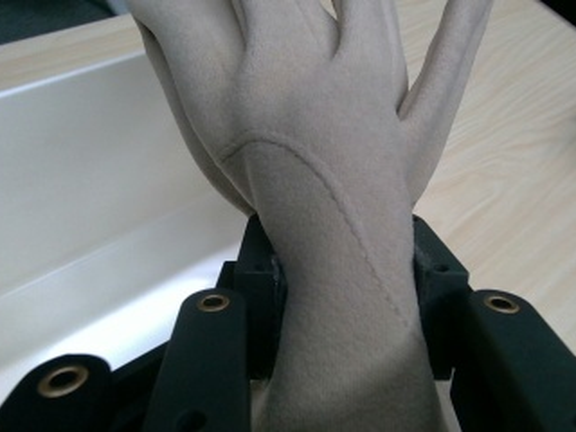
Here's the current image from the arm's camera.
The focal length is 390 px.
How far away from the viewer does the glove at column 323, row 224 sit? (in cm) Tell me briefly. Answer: The distance between the lens and the glove at column 323, row 224 is 8.0 cm.
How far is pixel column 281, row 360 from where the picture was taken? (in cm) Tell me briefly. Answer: Pixel column 281, row 360 appears at a camera distance of 7.6 cm.
